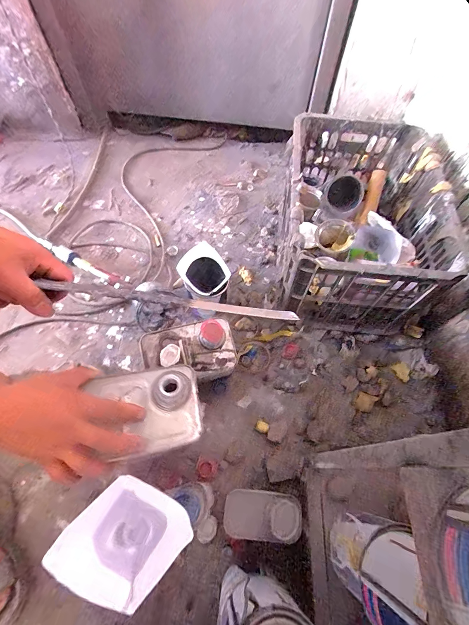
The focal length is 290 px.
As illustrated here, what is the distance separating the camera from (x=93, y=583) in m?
0.296

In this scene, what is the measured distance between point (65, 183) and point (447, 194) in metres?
1.104

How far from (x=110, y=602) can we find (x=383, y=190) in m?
1.082

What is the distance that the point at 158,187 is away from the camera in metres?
1.020

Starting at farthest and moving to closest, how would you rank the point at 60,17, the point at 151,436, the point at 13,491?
the point at 60,17
the point at 13,491
the point at 151,436

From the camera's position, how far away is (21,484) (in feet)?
1.975

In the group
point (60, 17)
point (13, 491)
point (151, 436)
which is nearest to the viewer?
point (151, 436)

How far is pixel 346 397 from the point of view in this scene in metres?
0.694

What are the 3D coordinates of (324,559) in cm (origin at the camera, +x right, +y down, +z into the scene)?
(14.1, 38.4, 44.4)

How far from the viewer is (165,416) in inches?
15.06

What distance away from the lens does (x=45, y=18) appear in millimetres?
843

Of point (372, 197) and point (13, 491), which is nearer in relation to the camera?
point (13, 491)

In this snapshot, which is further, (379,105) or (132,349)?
(379,105)

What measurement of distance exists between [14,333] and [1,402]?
0.542 meters

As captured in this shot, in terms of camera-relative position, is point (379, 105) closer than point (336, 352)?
No

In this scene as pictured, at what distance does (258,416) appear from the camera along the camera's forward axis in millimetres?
665

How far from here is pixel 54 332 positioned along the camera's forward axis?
29.00 inches

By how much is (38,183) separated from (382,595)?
1.299 meters

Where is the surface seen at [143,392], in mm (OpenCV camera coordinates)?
(-122, 108, 392)

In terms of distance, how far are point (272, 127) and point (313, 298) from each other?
811 millimetres

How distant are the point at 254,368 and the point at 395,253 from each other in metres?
0.452

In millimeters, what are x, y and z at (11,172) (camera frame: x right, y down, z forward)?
(-785, -495, 1036)

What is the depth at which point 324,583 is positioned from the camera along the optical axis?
42.6 cm
